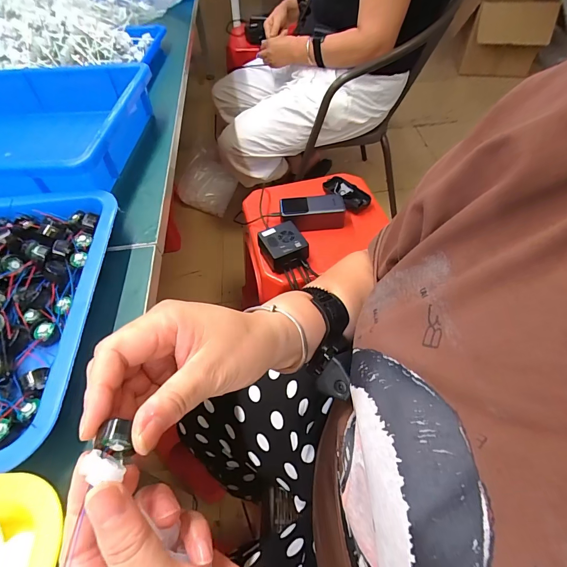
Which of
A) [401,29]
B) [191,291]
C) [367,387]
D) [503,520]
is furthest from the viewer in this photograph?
[191,291]

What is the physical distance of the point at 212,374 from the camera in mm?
207

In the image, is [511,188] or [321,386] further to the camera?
[321,386]

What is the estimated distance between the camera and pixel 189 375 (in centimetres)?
20.0

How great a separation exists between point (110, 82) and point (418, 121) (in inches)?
69.42

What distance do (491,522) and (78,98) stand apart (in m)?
0.652

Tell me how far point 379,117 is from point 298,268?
64.2 cm

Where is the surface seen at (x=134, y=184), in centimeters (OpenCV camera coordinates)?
(-18.0, -12.0, 41.1)

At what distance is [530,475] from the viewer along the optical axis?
0.147m

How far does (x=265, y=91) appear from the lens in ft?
3.764

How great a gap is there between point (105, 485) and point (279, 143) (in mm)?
986

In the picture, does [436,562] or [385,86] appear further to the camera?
[385,86]

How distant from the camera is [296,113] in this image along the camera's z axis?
97.6 cm

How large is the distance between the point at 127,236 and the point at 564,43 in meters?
2.788

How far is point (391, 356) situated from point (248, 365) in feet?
0.297

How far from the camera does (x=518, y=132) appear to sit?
0.615ft

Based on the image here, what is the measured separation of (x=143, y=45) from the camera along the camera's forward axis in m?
0.655

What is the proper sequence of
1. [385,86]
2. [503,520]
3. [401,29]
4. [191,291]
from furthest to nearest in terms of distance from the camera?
[191,291] → [385,86] → [401,29] → [503,520]

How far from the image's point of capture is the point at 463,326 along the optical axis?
0.632 feet

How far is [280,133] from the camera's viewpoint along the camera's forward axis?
3.250 ft

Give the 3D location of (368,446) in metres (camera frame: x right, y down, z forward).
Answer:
(0.049, 0.094, 0.202)

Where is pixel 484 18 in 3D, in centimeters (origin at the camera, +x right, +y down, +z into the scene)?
(106.4, -140.5, 184.8)

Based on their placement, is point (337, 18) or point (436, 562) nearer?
point (436, 562)
